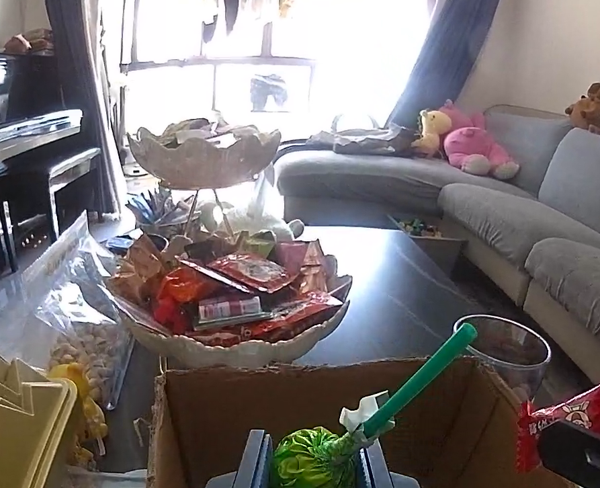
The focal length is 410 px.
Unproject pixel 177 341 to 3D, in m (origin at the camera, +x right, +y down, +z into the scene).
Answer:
(-0.112, 0.085, 0.356)

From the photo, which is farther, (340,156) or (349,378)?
(340,156)

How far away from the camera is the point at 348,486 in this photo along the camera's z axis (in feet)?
0.323

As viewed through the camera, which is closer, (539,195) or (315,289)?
(315,289)

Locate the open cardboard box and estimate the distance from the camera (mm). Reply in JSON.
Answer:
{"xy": [458, 419], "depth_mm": 297}

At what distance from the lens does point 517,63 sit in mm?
2410

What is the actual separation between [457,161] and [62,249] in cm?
215.0

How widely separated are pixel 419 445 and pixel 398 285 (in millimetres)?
457

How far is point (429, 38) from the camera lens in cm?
242.1

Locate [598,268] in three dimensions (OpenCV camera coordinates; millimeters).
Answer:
(825, 20, 936)

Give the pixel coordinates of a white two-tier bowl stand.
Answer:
(236,345)

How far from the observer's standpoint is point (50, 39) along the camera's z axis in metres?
2.019

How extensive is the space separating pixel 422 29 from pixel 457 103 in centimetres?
59.6

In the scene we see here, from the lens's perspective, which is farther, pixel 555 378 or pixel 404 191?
pixel 404 191

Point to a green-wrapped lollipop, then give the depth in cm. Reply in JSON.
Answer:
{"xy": [314, 472], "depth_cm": 9.7}

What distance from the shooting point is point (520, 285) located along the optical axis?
126.2cm

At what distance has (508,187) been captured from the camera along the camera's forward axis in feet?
6.528

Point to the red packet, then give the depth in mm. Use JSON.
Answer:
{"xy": [569, 412], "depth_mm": 118}

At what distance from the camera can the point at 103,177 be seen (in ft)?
7.536

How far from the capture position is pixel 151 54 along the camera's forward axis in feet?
11.887

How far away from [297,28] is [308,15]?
0.429 meters
